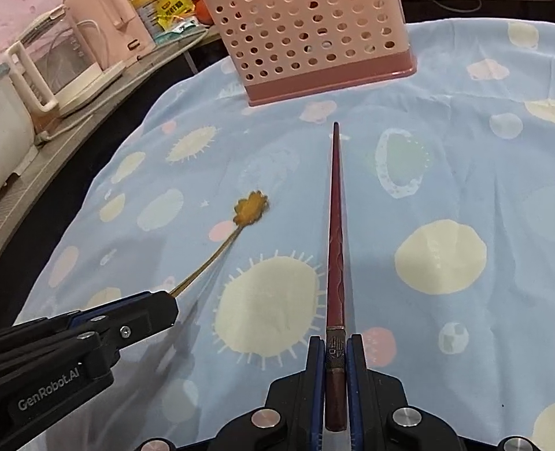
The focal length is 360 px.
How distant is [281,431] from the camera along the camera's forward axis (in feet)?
0.224

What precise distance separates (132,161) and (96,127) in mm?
168

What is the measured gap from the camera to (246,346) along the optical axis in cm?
17.4

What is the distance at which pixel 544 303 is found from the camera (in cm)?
12.1

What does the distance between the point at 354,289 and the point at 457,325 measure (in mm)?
54

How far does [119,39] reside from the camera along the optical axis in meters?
0.652

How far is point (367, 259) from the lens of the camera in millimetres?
180

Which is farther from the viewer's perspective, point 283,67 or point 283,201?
point 283,67

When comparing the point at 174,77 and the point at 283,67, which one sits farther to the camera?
the point at 174,77

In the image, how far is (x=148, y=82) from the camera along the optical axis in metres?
0.646

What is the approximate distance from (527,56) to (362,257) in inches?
10.64

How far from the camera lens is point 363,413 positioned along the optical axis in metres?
0.073

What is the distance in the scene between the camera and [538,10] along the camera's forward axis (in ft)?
1.622

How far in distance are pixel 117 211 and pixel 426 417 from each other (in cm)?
34.2

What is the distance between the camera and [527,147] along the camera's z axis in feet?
0.603

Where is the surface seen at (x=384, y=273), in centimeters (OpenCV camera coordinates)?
(5.2, 2.3, 17.0)

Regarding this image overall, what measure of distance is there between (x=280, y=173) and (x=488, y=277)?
0.546ft

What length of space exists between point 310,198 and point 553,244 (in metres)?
0.149

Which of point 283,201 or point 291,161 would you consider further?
point 291,161

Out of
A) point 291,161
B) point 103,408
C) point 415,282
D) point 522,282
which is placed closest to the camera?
point 522,282

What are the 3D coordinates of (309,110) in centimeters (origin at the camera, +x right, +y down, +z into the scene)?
(2.7, -10.6, 31.9)

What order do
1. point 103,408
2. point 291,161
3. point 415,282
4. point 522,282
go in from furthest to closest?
point 291,161, point 103,408, point 415,282, point 522,282

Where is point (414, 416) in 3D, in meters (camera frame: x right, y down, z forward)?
(0.029, 0.042, 0.067)
